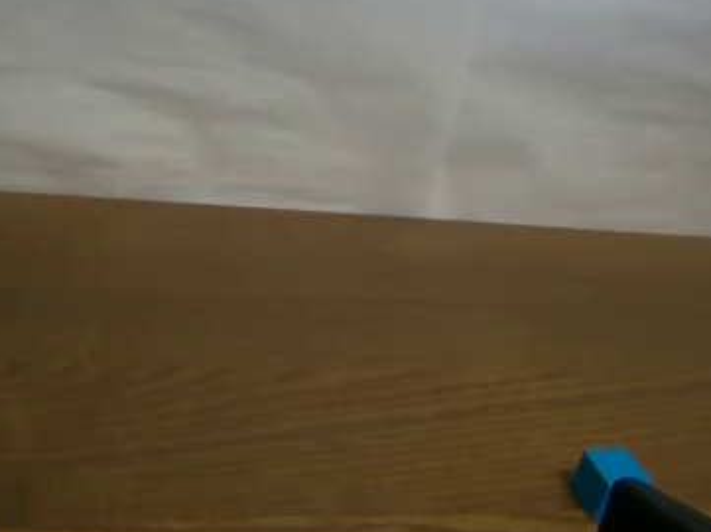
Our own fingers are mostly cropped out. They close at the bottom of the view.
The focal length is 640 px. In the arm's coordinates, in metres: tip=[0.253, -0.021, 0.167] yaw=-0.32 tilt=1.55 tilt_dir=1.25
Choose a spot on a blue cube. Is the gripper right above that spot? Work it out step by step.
Blue cube: at (607, 464)
Going straight down, the gripper lands: below the image
Gap right in the image ≈ 0.180 m
Gap up in the image ≈ 0.197 m
Image right, in the arm's axes = (cos(yaw), sin(yaw)) = (cos(-0.32), sin(-0.32)) = (0.949, -0.315)
Image up, in the arm's axes = (-sin(yaw), cos(yaw)) = (0.315, 0.949)
Move = gap right * image right + gap up * image up = 0.180 * (0.949, -0.315) + 0.197 * (0.315, 0.949) = (0.233, 0.130) m
Target = tip + move = (0.253, -0.021) + (0.233, 0.130) = (0.486, 0.109) m
Length of the move = sqrt(0.233^2 + 0.130^2) = 0.267 m
Lined up (within 0.02 m)? 0.267 >= 0.02, so no
